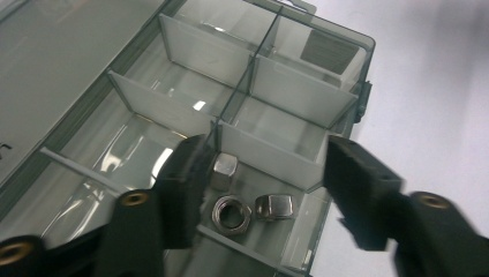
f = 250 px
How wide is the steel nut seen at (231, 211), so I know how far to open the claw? About 2.1 centimeters, judging by the image.
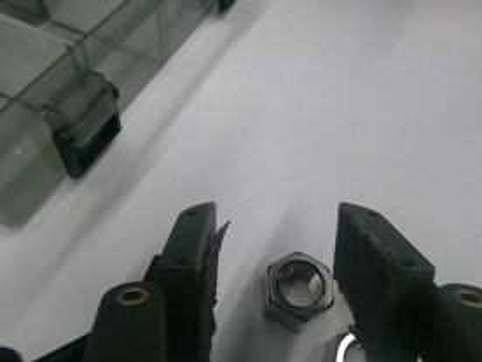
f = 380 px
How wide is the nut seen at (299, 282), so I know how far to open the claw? About 2.1 centimeters, judging by the image.
